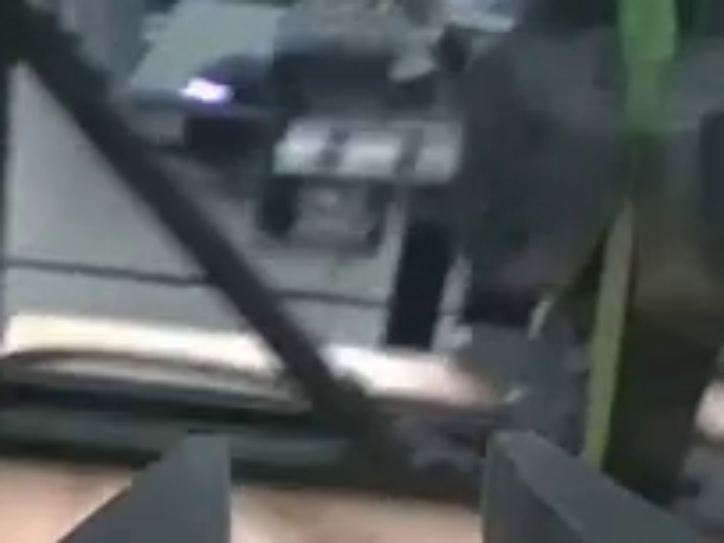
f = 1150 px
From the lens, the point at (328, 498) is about 59.2 cm away.
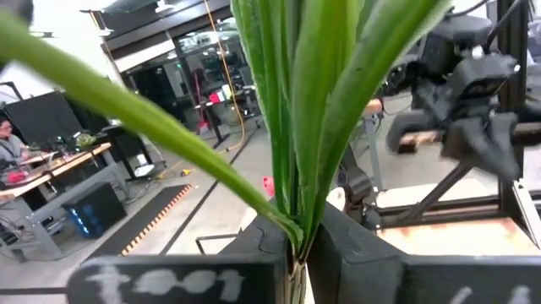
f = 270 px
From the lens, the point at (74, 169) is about 305.5 cm away.
